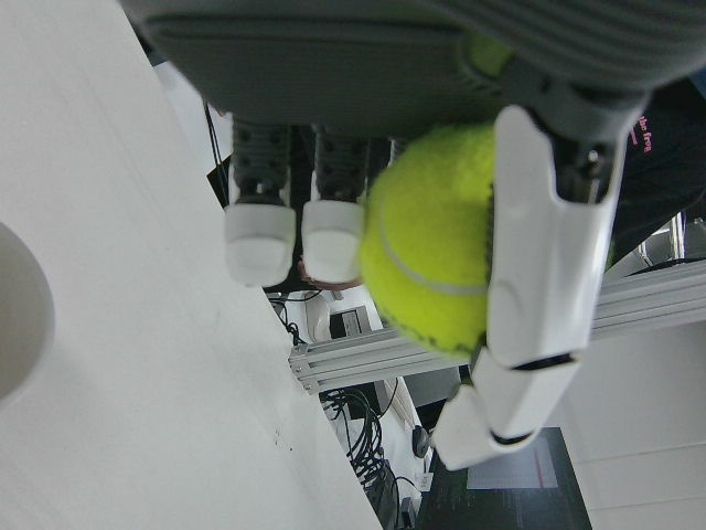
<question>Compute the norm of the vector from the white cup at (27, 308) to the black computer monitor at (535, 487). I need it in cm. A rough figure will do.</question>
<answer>108 cm</answer>
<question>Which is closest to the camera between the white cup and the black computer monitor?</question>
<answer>The white cup</answer>
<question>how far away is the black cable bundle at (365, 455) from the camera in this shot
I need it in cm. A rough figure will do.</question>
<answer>94 cm</answer>
